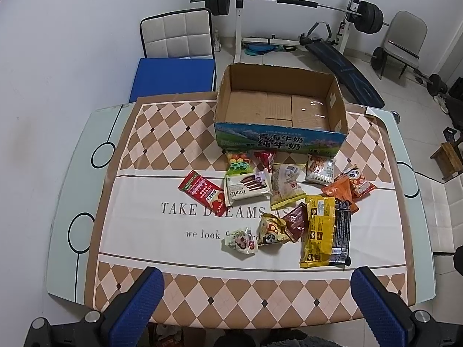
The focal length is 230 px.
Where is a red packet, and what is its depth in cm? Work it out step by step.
Location: (199, 188)
Endpoints: (199, 202), (213, 183)
Apparent size = √((213 − 199)² + (202 − 183)²) = 24 px
Actual size ≈ 5.6 cm
Distance from the camera = focal length × actual size ÷ apparent size = 230 × 5.6 ÷ 24 = 53.7 cm
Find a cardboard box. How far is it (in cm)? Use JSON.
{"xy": [289, 109], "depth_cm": 65.6}
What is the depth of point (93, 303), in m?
0.417
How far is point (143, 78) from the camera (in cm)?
93.6
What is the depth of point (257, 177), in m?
0.537
